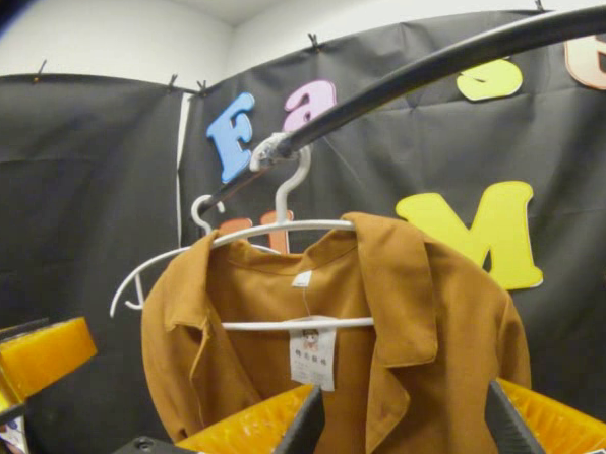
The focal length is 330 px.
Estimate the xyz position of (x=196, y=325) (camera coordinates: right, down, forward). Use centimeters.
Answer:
(-8.5, 8.0, 23.1)

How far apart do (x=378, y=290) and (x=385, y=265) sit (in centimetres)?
2.1

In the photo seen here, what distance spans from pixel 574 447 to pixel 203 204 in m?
0.516

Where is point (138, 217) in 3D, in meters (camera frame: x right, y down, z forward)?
(-0.534, -0.046, 0.953)

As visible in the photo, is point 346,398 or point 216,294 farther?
point 216,294

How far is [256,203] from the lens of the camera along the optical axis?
1.001 meters

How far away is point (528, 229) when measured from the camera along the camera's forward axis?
0.644 m

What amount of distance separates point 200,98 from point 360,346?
126.7 centimetres

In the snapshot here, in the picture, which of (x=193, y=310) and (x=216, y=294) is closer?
(x=193, y=310)

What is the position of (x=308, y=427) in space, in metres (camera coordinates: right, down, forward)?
(-0.004, 0.090, 0.110)

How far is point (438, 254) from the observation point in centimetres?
23.0

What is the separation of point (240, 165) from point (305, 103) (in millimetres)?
299

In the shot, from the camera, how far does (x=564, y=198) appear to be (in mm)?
611

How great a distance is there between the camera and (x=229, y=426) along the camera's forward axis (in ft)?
0.327

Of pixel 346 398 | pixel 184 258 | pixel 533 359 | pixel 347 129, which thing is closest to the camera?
pixel 346 398

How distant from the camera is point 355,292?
251 mm

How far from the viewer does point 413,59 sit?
0.840 m

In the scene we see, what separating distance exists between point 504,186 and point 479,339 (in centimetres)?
63.4

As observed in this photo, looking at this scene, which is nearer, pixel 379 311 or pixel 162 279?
pixel 379 311

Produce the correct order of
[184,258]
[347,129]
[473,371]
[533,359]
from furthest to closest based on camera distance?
1. [347,129]
2. [533,359]
3. [184,258]
4. [473,371]

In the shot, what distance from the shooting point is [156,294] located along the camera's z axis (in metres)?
0.290

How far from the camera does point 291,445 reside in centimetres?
8.9

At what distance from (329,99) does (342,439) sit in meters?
0.961
